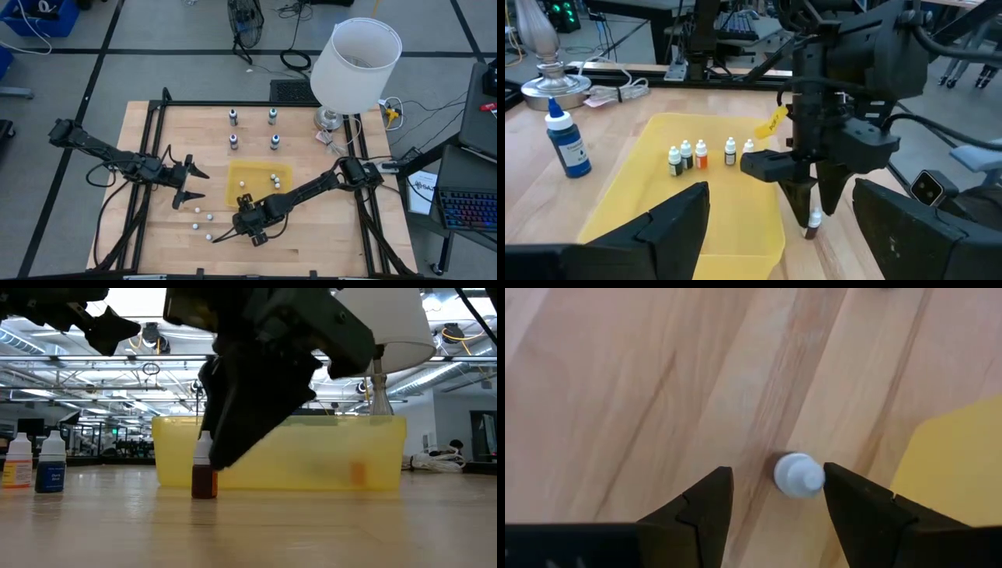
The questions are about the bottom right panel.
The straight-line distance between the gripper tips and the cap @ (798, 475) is 23 millimetres.
